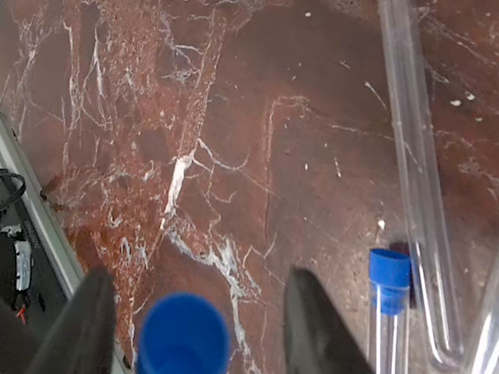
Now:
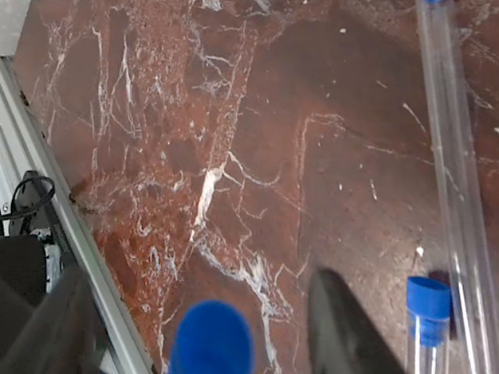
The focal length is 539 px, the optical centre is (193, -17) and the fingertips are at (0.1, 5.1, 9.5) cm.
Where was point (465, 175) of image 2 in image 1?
[423, 148]
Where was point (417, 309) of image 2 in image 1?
[378, 279]
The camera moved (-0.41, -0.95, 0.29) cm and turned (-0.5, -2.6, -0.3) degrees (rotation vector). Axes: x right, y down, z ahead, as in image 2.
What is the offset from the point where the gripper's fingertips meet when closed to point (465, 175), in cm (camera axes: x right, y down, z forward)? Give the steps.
Same point in image 1: (423, 148)
Lens distortion: small
Corrected for the turn = (423, 148) rotated by (0.5, 2.6, 0.3) degrees = (451, 148)
Parallax in y = 148 - 175 = -27 px
Pixels from centre = 148 - (-17) = 165 px
Depth = (focal length * move down - pixels from centre * move ahead) / parallax = (539 * (-0.95) - 165 * 0.29) / (-27) = (-512.05 - 47.85) / (-27) = -559.9 / (-27) = 20.7 cm
Right of the camera ~ 10.5 cm
Down from the camera ~ 6.9 cm
Offset = (right, down, depth) - fingertips = (10.5, 6.9, 20.7) - (0.1, 5.1, 9.5) = (10.4, 1.8, 11.2) cm
Would the fingertips close on that exact spot? no
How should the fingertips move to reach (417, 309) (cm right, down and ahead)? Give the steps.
Same point in image 1: (378, 279)
Lens distortion: small
Corrected for the turn = (378, 279) rotated by (0.5, 2.6, 0.3) degrees = (403, 279)
Parallax in y = 279 - 309 = -30 px
Pixels from centre = 279 - (-17) = 296 px
Depth = (focal length * move down - pixels from centre * move ahead) / parallax = (539 * (-0.95) - 296 * 0.29) / (-30) = (-512.05 - 85.84) / (-30) = -597.89 / (-30) = 19.9 cm
Right of the camera ~ 8.3 cm
Down from the camera ~ 11.3 cm
Offset = (right, down, depth) - fingertips = (8.3, 11.3, 19.9) - (0.1, 5.1, 9.5) = (8.2, 6.2, 10.4) cm
Would the fingertips close on that exact spot? no
